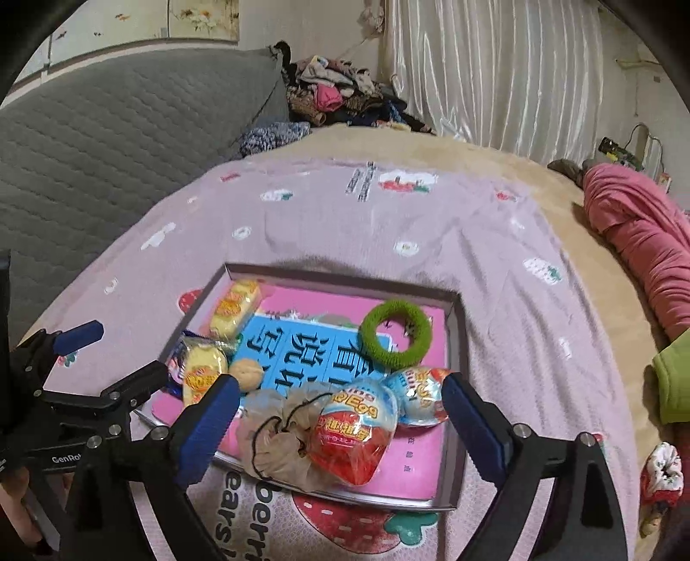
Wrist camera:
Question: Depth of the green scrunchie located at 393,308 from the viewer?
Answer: The depth is 0.281 m.

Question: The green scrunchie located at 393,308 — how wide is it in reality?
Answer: About 0.072 m.

